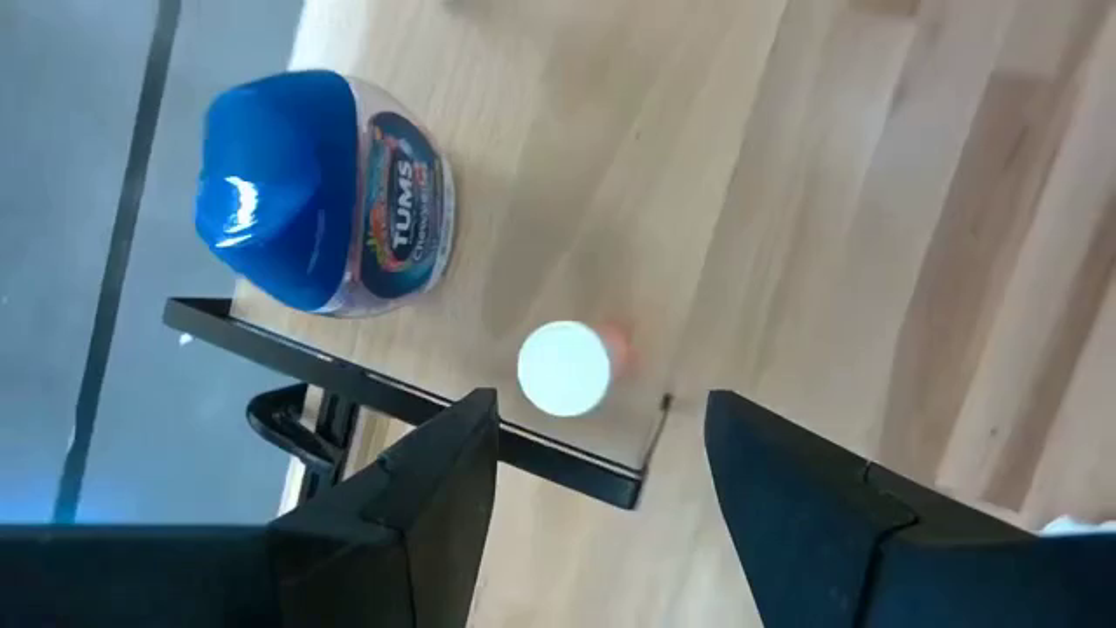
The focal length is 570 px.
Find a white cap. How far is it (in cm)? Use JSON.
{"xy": [564, 351], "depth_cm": 15.7}
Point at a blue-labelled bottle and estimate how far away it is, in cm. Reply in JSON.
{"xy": [323, 217], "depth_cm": 14.7}
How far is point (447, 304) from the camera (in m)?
0.228
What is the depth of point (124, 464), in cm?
156.2
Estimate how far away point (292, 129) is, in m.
0.142
